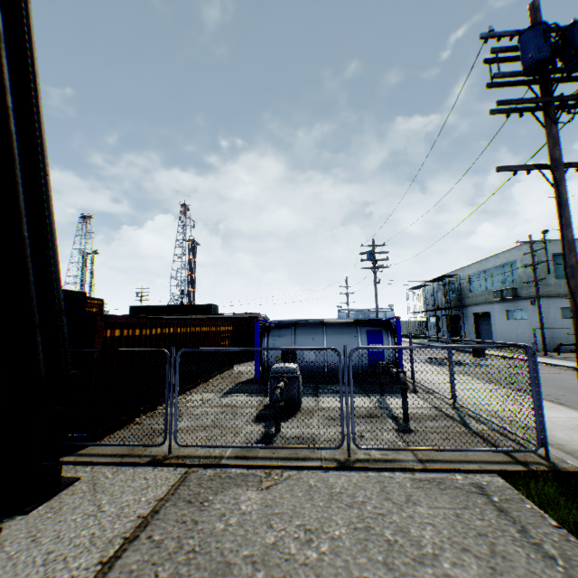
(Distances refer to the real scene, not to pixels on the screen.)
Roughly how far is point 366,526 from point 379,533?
0.15 meters

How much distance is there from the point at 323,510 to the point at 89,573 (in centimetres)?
230

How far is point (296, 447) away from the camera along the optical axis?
593 centimetres

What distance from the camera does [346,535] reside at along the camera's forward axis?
2.96 meters

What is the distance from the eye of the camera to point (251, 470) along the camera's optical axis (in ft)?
14.2

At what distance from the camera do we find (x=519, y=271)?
2762 cm

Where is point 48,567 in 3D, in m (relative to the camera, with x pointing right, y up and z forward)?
(-2.17, -2.52, 2.61)

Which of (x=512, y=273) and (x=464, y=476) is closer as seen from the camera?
(x=464, y=476)

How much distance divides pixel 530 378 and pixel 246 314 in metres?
21.6

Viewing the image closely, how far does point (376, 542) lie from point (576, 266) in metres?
6.49

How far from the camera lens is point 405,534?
2.96 m

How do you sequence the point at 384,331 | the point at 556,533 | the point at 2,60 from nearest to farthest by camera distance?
1. the point at 556,533
2. the point at 2,60
3. the point at 384,331

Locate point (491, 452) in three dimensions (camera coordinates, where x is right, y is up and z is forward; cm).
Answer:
(414, -335, 590)

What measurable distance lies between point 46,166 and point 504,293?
35195mm

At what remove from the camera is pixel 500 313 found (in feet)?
101

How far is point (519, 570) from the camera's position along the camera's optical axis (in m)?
2.50

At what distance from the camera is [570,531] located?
11.7 ft

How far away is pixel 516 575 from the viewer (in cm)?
245

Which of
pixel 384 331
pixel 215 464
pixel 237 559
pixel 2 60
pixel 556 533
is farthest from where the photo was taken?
pixel 384 331

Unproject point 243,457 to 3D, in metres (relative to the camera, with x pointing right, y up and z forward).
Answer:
(-0.93, -3.43, 5.88)

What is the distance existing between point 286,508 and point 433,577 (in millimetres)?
1591

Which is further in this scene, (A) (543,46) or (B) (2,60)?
(A) (543,46)

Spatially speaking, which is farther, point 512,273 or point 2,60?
point 512,273
